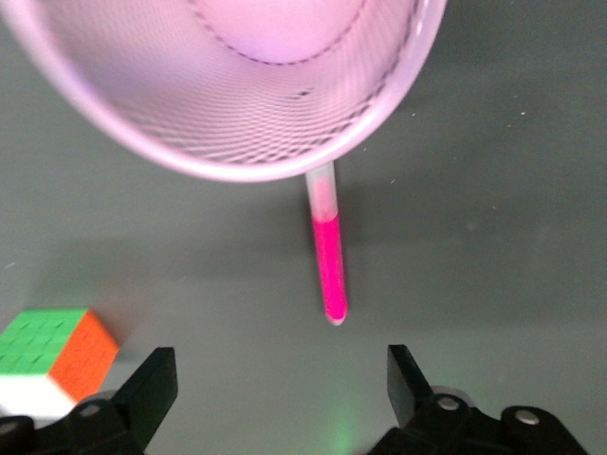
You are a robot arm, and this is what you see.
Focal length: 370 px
Operator: How far must the end effector move forward until its tips are level with the marker located at (330, 268)?
Robot: 3.2 inches
Operator: What's the along-axis gap between the gripper tips and the colour cube located at (56, 360)?
Robot: 3.8 inches
Operator: Where does the colour cube located at (56, 360) sit, left or right, with respect to the gripper?
Robot: Left
Operator: Can you see if the marker located at (330, 268) is left of the fingertips? Return a boolean.
Robot: False
Operator: Would the jaws have to travel up or down in the wrist-cam image to be aimed directly at the marker located at (330, 268)?
Robot: Up
